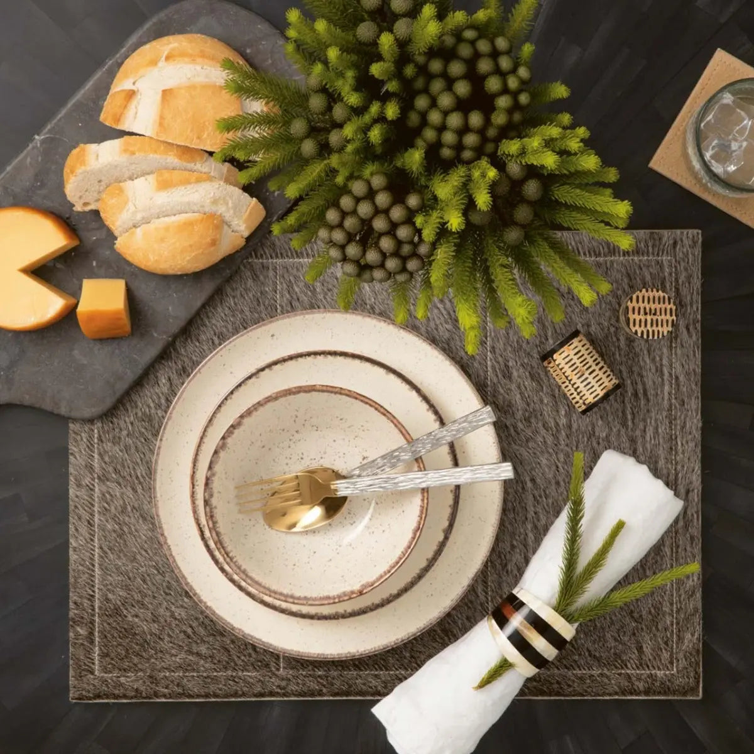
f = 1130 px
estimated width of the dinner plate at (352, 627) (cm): 27
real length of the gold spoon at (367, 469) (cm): 19
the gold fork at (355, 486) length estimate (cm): 21
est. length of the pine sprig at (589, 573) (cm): 16
